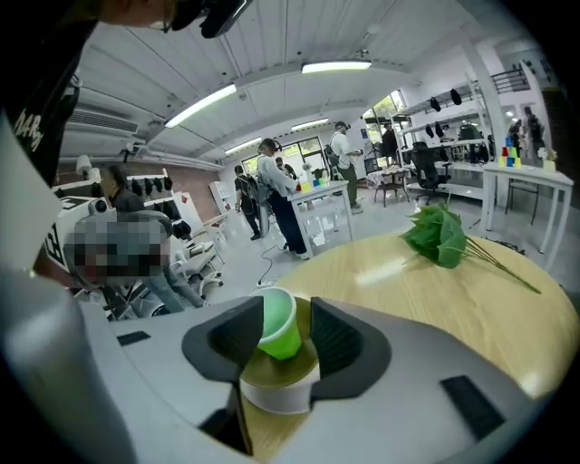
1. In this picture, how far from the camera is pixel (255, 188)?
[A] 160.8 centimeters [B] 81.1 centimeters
A
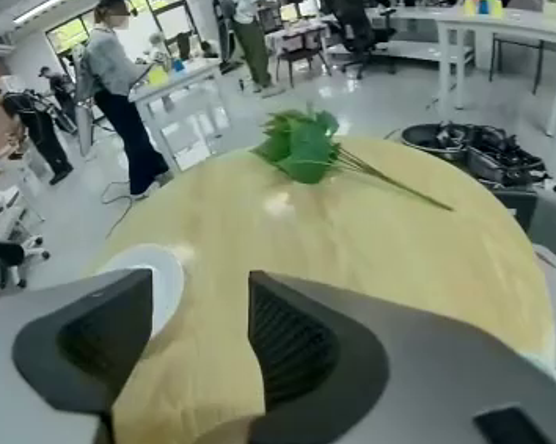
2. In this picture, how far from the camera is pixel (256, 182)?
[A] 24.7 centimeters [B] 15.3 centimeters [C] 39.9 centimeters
C
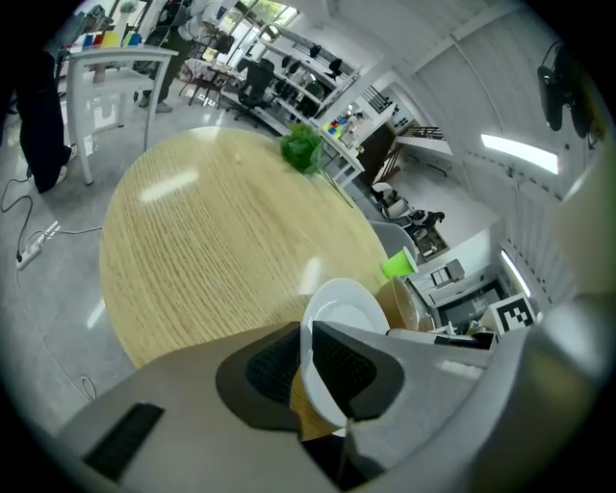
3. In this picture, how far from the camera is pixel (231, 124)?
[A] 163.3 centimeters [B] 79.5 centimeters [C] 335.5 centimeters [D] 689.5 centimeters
A
